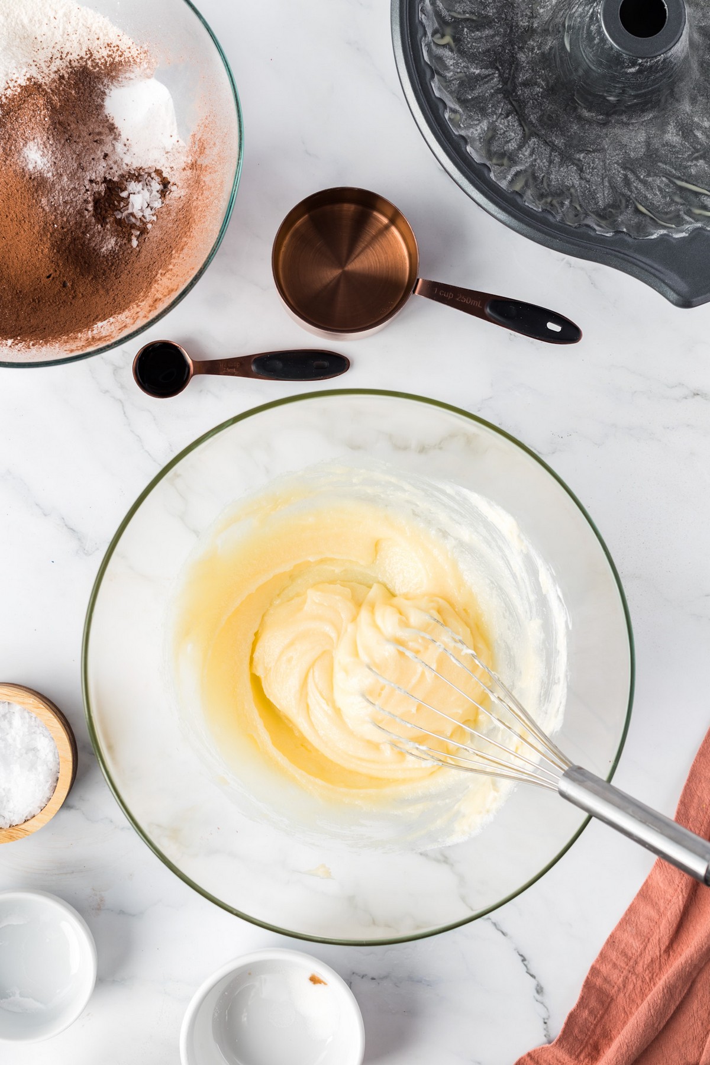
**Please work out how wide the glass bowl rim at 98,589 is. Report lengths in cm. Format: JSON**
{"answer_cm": 27.0}

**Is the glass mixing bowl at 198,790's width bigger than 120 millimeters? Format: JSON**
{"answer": true}

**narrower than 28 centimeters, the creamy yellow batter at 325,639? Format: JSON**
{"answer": true}

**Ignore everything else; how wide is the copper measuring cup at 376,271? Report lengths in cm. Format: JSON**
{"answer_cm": 7.3}

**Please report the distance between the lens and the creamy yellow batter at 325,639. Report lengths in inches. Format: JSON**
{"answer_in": 23.6}

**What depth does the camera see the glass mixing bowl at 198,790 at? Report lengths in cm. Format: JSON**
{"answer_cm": 55.3}

